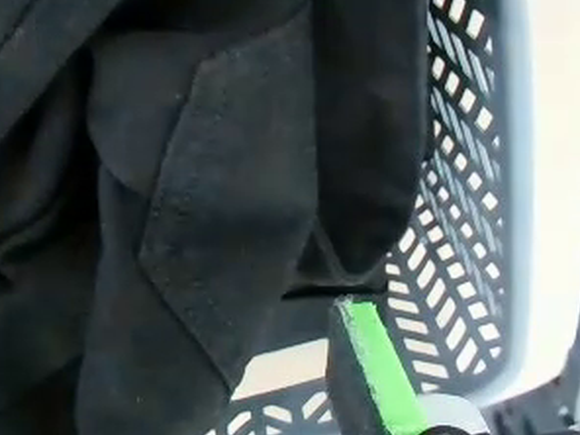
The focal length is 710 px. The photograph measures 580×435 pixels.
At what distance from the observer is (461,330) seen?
1.013 feet

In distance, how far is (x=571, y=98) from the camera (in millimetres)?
360

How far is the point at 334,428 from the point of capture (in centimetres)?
29.2

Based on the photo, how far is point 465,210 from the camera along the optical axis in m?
0.28

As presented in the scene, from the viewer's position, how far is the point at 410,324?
0.32m

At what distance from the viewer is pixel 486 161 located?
0.787 ft

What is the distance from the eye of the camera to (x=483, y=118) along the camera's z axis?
22.7 cm
